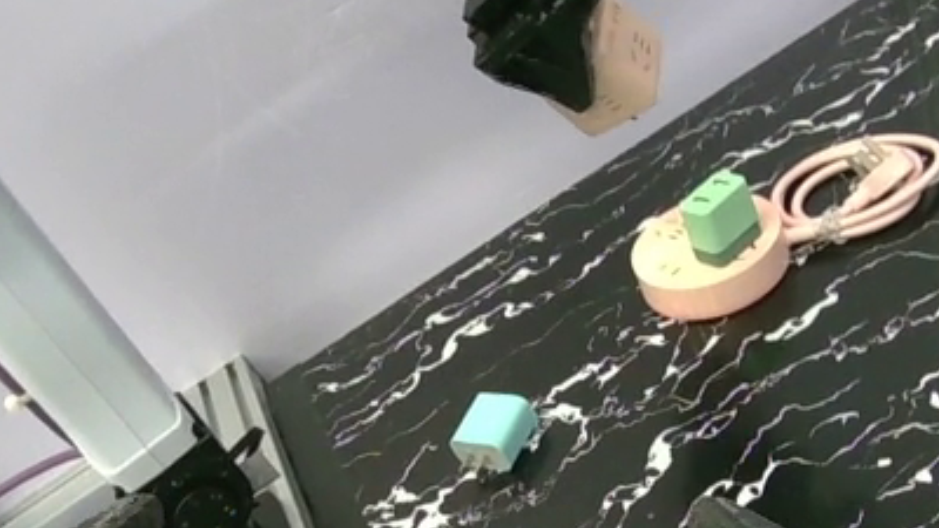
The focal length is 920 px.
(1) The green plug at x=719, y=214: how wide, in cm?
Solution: 4.4
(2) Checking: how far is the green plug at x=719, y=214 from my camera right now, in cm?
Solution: 56.5
